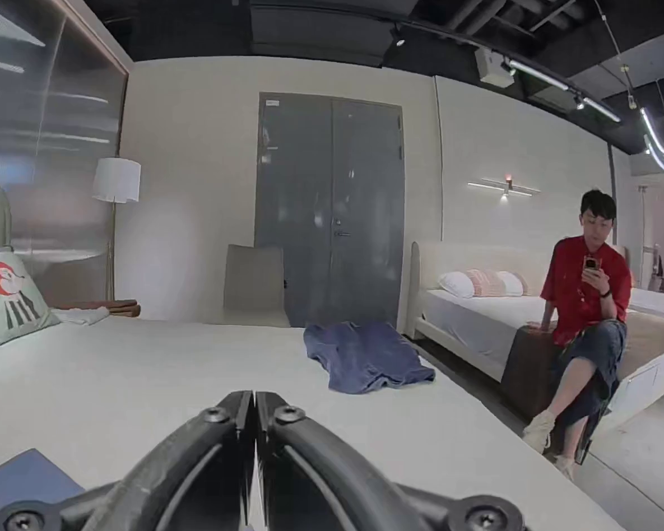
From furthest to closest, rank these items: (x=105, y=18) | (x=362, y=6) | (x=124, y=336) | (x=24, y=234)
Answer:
(x=105, y=18), (x=362, y=6), (x=24, y=234), (x=124, y=336)

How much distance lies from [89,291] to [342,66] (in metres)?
3.243

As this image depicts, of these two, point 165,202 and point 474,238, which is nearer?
point 165,202

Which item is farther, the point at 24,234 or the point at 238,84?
the point at 238,84

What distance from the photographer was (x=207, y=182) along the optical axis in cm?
269.2

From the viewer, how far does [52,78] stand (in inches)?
51.29

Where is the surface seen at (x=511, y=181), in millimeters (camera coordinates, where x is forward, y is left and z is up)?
(3392, -2177, 954)

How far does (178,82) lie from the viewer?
2.559 meters

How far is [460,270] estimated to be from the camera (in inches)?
118.82

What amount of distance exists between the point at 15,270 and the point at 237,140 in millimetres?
2299

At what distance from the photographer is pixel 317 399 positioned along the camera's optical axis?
720mm

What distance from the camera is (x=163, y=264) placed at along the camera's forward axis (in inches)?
103.23

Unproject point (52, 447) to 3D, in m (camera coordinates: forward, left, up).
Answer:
(0.336, 0.456, -0.327)

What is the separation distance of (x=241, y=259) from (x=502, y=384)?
1798 mm

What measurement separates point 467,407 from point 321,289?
2354 millimetres

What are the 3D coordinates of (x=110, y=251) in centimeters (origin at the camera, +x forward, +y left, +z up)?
(244.5, 202.7, 13.0)

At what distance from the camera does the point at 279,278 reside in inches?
77.89

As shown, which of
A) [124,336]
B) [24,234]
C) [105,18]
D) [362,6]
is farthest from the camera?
[105,18]

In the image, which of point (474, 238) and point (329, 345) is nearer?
point (329, 345)

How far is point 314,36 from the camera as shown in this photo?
8.104 feet

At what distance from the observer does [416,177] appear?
315.4 centimetres

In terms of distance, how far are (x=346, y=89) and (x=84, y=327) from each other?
3.057m

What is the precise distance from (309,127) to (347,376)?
2.617m
